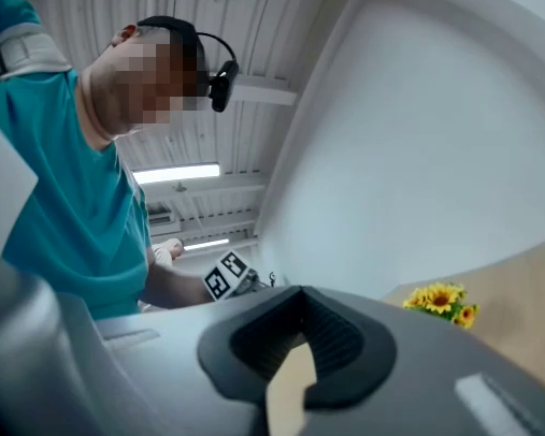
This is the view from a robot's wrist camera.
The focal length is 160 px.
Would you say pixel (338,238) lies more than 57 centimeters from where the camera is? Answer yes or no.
Yes
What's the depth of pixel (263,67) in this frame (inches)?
Approx. 48.3 inches
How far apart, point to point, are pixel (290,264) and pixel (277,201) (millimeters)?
Approx. 997 millimeters
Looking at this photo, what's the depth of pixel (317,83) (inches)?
Approx. 44.0 inches
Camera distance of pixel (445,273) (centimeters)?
Approx. 51.3 centimeters
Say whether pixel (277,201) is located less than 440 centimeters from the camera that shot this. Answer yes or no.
Yes
